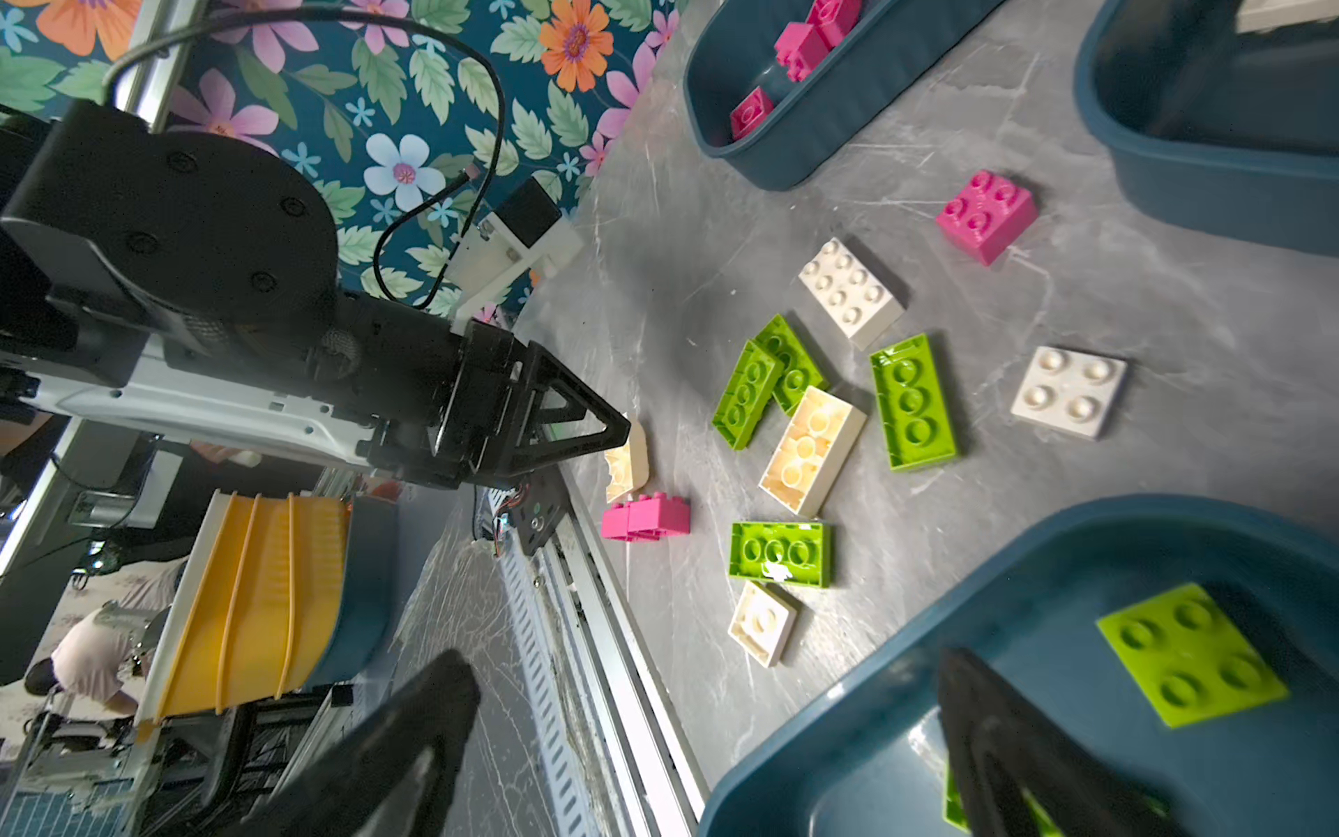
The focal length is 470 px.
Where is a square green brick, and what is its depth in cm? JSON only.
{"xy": [1201, 675], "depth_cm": 14.4}
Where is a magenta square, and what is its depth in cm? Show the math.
Location: (987, 216)
Edges: (962, 191), (1015, 240)
Span in the image = √((1015 - 962)² + (240 - 191)²) = 72 px
Actual span ≈ 3.5 cm
Depth = focal length × actual span / span in the image = 470 × 3.5 / 72 = 22.8 cm
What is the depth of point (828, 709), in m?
0.18
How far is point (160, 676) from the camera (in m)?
0.52
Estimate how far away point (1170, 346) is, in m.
0.19
